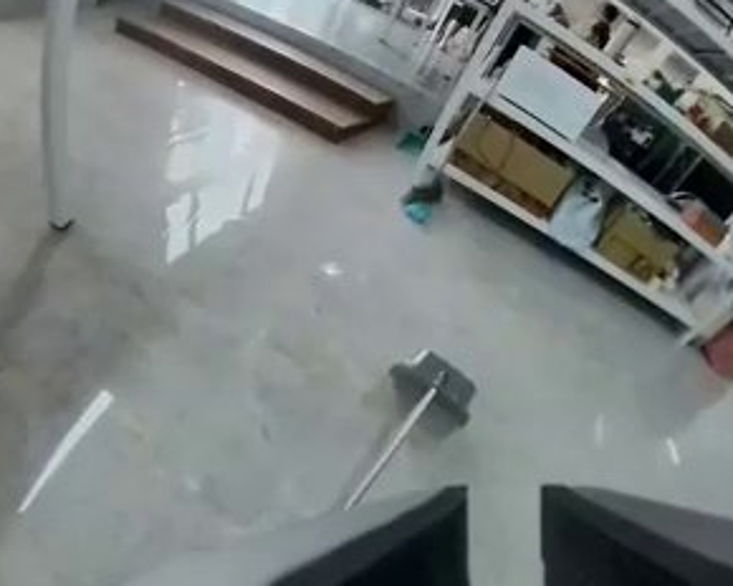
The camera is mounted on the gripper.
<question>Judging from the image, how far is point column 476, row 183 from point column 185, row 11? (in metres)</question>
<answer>2.15 m</answer>
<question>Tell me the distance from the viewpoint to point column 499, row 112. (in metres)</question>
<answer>1.58 m</answer>
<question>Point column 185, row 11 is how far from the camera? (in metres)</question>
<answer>2.16 m</answer>
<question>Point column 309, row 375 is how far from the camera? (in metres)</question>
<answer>0.95 m</answer>
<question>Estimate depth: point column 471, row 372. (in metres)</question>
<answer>1.12 m</answer>
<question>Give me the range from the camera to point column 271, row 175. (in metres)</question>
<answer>1.51 m</answer>
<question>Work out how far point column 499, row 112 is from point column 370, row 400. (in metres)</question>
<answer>1.39 m</answer>
